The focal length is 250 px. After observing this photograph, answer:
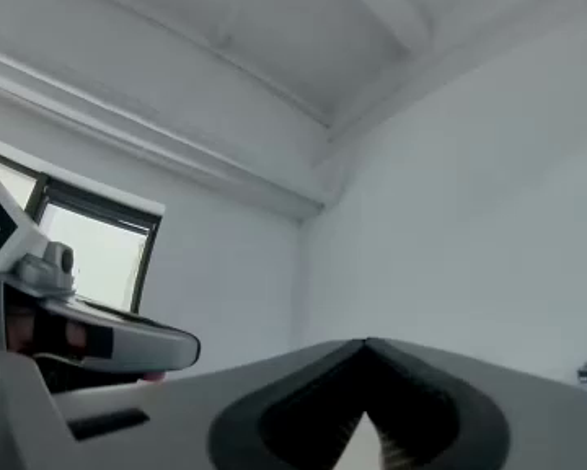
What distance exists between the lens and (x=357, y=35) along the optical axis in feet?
5.26

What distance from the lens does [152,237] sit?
1.65 meters

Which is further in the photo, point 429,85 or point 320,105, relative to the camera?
point 320,105

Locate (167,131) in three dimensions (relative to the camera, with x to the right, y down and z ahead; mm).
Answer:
(-745, -567, 1346)

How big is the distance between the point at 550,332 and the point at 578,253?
0.28 m

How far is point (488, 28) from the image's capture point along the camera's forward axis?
3.053 ft

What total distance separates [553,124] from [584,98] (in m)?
0.18

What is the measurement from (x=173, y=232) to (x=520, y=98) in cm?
206.8

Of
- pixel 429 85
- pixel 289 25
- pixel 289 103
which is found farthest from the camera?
pixel 289 103

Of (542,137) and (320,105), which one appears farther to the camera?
(320,105)

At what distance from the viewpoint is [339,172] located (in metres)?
1.79

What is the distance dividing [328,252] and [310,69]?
5.459 feet

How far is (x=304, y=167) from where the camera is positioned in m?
2.14

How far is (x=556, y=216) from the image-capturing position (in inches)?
20.88

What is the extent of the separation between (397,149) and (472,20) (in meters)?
1.16

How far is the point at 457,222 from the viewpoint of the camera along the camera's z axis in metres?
0.89

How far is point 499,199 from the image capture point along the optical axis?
73.6 cm

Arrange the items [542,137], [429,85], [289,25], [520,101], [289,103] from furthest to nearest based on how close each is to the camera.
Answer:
[289,103] > [289,25] > [429,85] > [520,101] > [542,137]

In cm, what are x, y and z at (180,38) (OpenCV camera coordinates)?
(-110.0, -165.5, 181.3)

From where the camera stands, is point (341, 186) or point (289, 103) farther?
point (289, 103)

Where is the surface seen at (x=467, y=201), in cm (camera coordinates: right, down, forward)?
(73.3, -14.0, 86.7)

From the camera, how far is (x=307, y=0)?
1451mm

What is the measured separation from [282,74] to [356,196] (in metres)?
1.48
